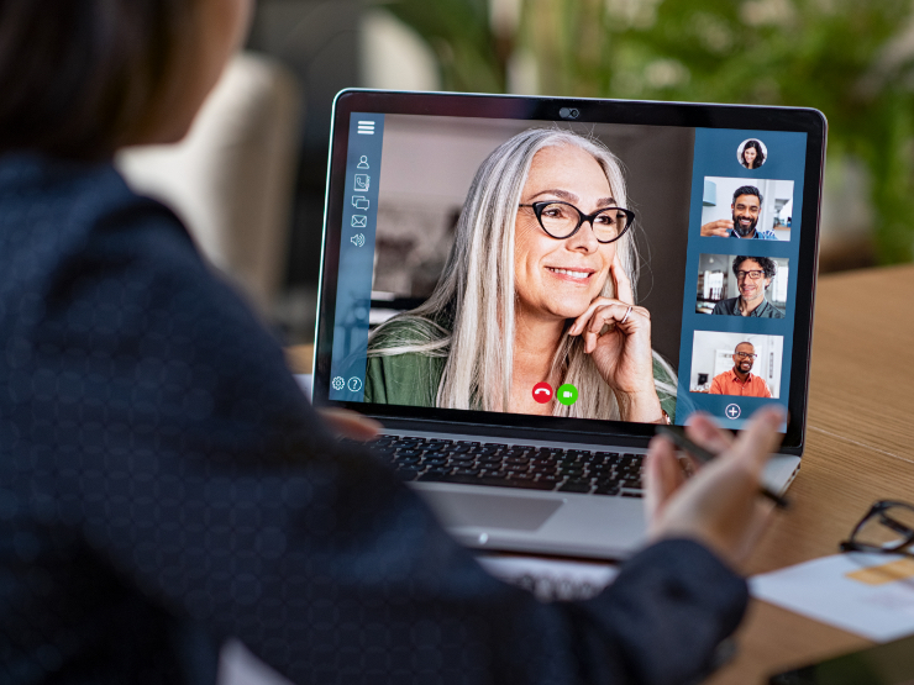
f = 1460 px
Operator: Which sits in front relative to the camera, the laptop located at (x=561, y=298) or the pen located at (x=709, y=458)?
Robot: the pen
Operator: Does the laptop located at (x=561, y=298) fit in 30 inches of space side to side?
Robot: yes
Operator: What is the depth value of the laptop keyboard located at (x=514, y=467)? In inches, please.
Robot: approximately 41.6 inches
Operator: What's the spatial distance between the pen located at (x=709, y=458) and the laptop located at (x=561, y=298)? In inches, please.
Robot: approximately 11.0 inches
